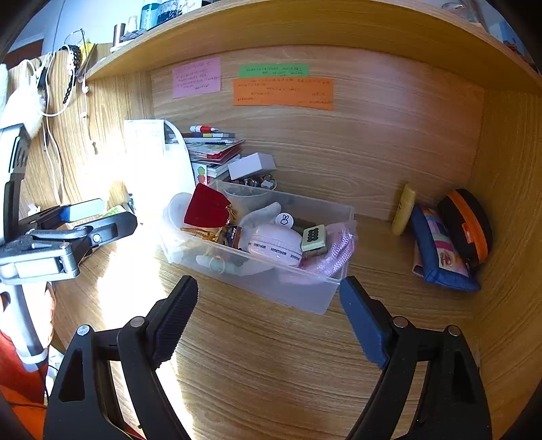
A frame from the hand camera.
**The yellow tube is not as close as the red pouch at [206, 206] to which side edge of the photo, right or left?
a) right b) left**
b

**If this photo were flipped top to bottom, would the red pouch at [206, 206] appear to the left or right of the yellow tube?
a) right b) left**
b

**In the picture, is moving to the blue pouch at [437, 250] from the centre a move away from or towards the left edge?
a) towards b) away from**
b

